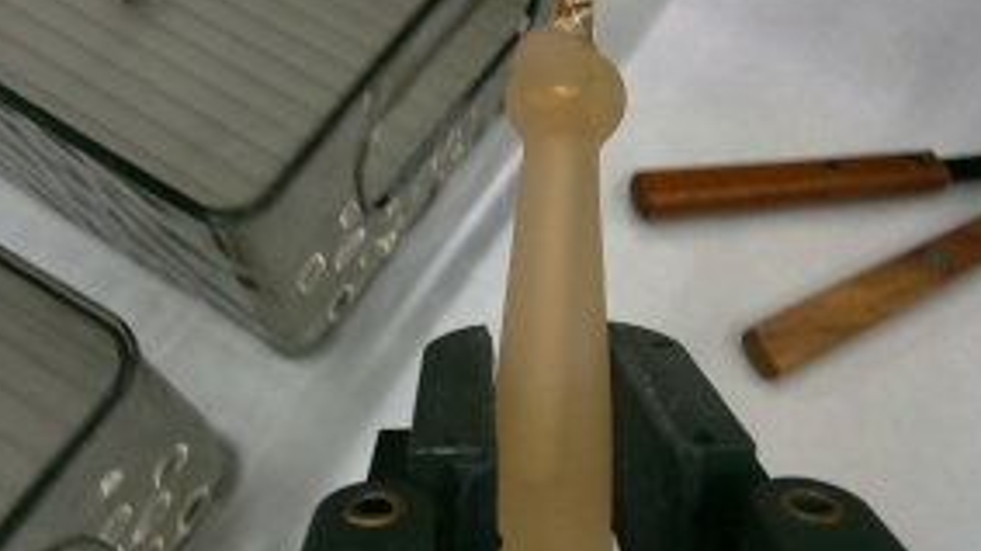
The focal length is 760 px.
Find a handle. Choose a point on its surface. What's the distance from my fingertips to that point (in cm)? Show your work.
Where the fingertips would meet: at (548, 386), depth ~ 11.4 cm
Handle: at (670, 192), depth ~ 22.3 cm
Ahead = object depth - fingertip depth = 22.3 - 11.4 = 10.9 cm
Right of the fingertips ~ 4.5 cm
Down from the fingertips ~ -5.0 cm
Distance = sqrt(ahead**2 + right**2 + down**2) = sqrt(10.9**2 + 4.5**2 + (-5.0)**2) = 12.8 cm
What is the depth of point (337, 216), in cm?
17.3
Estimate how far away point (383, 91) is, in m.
0.16
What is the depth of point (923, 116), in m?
0.25
